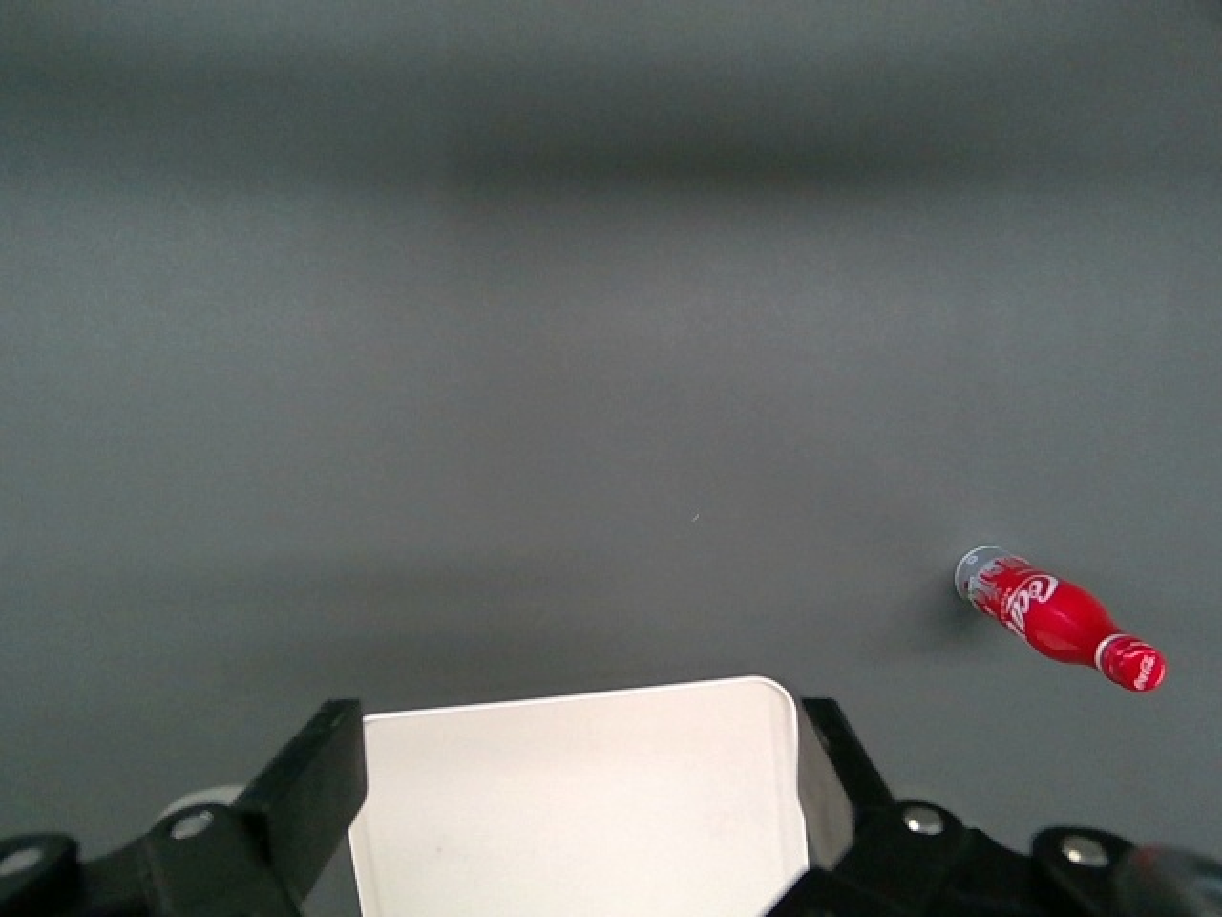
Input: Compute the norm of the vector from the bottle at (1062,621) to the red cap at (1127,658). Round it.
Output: roughly 2 in
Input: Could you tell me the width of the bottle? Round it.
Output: roughly 2 in
